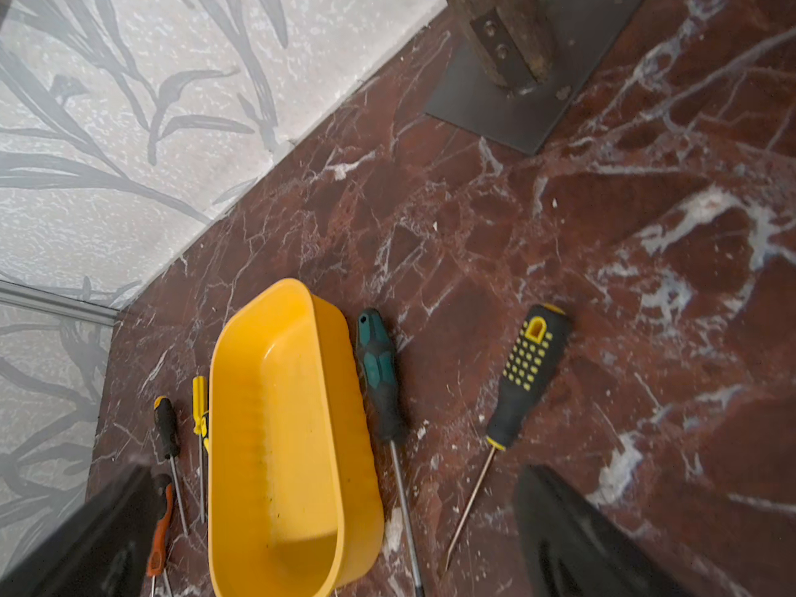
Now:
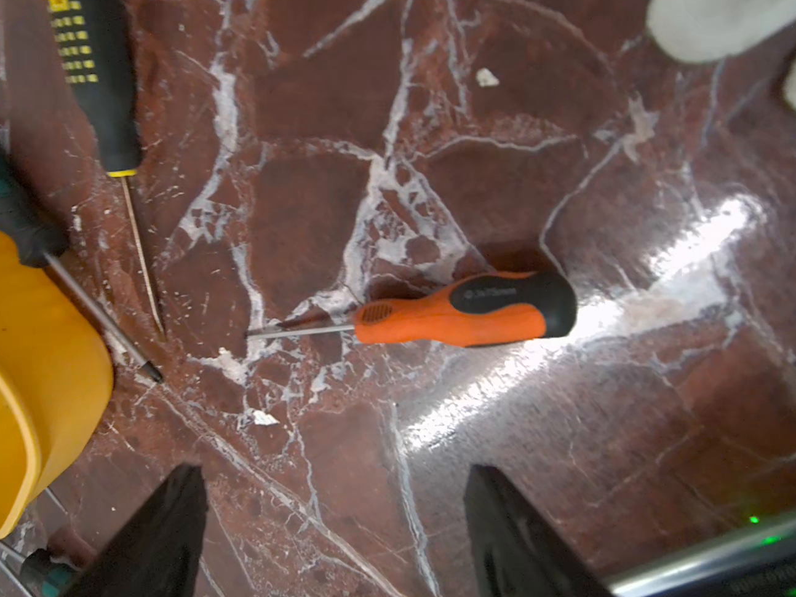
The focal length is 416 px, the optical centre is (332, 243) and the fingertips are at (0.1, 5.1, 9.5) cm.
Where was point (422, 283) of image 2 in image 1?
out of view
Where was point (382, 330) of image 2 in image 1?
out of view
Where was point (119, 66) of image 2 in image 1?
[543, 385]
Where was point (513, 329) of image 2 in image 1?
out of view
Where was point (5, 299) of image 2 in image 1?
[355, 453]
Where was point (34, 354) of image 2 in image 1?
[356, 512]
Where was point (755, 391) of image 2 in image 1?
out of view
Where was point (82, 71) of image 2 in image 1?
[522, 378]
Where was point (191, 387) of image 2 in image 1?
out of view
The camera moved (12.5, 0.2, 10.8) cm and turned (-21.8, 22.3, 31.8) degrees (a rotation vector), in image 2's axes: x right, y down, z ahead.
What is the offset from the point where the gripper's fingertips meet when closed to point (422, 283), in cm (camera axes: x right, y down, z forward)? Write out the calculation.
Match in image 1: out of view, so can't triangulate
Depth ≈ 18.1 cm
Right of the camera = (x - centre x) × depth / focal length = (422 - 332) × 18.1 / 416 = 3.9 cm
Down from the camera = (y - centre y) × depth / focal length = (283 - 243) × 18.1 / 416 = 1.7 cm
Offset = (right, down, depth) - fingertips = (3.9, 1.7, 18.1) - (0.1, 5.1, 9.5) = (3.8, -3.4, 8.6) cm
Between the fingers? no
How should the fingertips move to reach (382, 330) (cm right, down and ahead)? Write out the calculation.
Match in image 1: out of view, so can't triangulate
Depth ≈ 17.3 cm
Right of the camera ≈ 2.1 cm
Down from the camera ≈ 3.4 cm
Offset = (right, down, depth) - fingertips = (2.1, 3.4, 17.3) - (0.1, 5.1, 9.5) = (2.0, -1.7, 7.8) cm
Between the fingers? no
